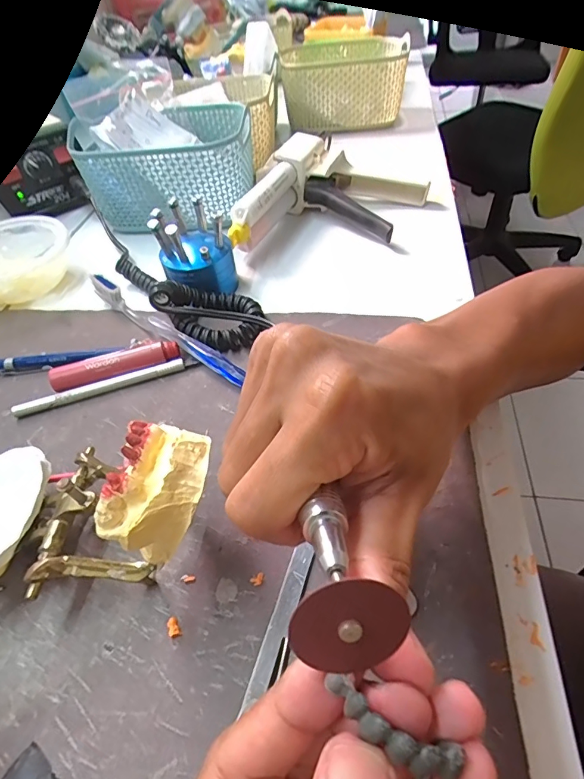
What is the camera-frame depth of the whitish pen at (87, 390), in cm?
30.8
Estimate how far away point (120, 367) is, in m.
0.30
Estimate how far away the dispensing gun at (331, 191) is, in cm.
42.1
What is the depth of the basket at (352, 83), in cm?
62.5
